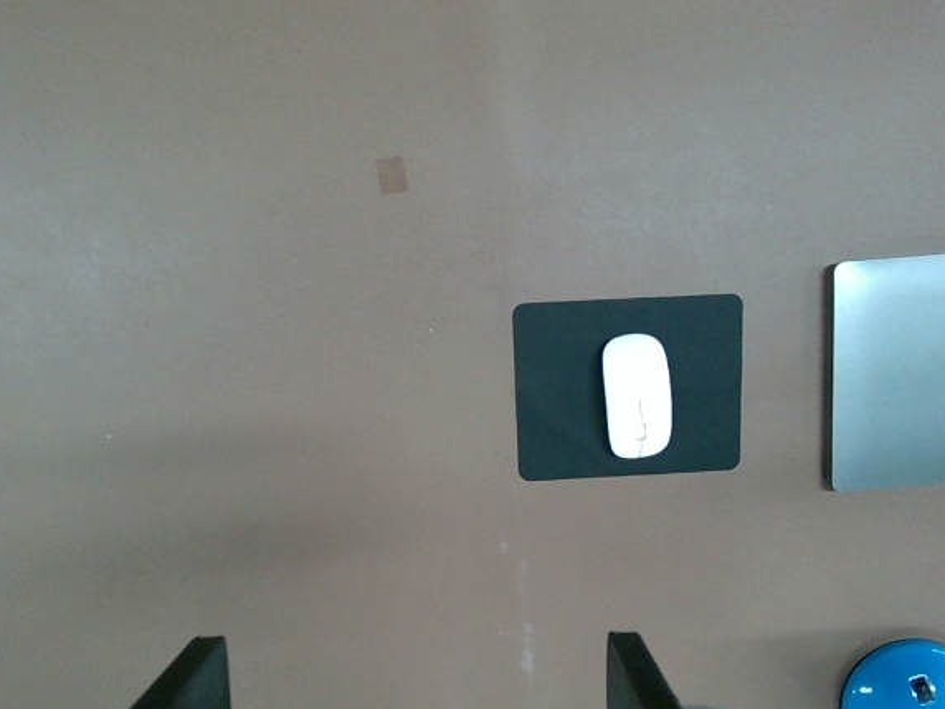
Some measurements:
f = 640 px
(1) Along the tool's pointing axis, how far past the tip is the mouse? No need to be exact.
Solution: 41cm
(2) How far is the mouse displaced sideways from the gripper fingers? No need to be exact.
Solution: 17cm to the right
